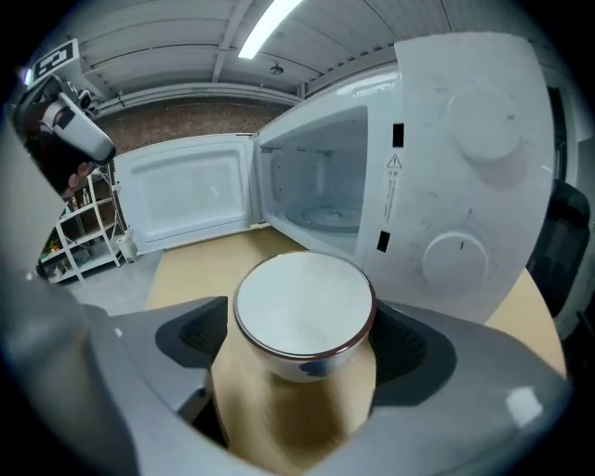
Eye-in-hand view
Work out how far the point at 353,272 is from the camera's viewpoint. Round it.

6 centimetres

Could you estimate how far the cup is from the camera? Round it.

5 centimetres

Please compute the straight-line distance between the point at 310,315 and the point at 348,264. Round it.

3 centimetres

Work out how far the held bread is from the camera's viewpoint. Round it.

The camera can't see the held bread from here.

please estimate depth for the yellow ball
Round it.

There isn't a yellow ball in this view.

